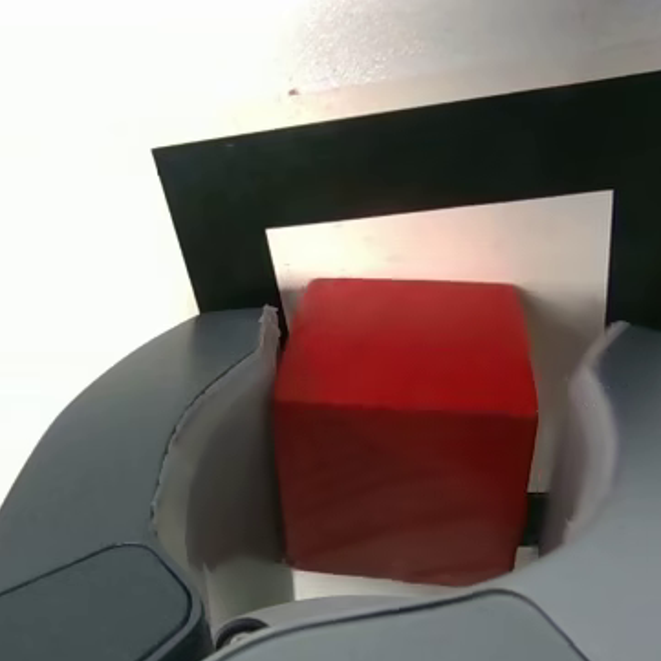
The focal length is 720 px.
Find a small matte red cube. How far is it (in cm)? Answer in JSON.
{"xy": [407, 409], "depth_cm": 10.7}
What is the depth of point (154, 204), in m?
0.139
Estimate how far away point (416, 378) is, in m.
0.112
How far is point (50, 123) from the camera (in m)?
0.133
